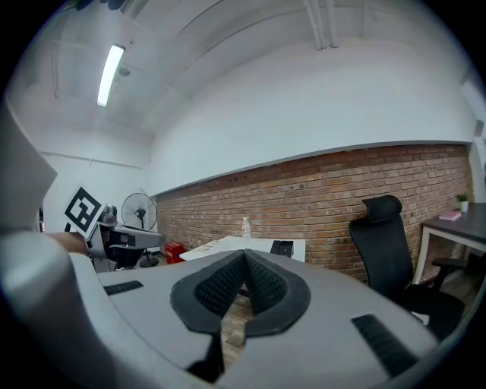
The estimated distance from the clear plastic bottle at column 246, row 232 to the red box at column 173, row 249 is 131.7 cm.
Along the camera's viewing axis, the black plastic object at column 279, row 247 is 60.3 cm out.
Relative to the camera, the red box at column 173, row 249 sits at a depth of 149.4 cm.
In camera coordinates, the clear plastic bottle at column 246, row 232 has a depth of 97.1 cm.
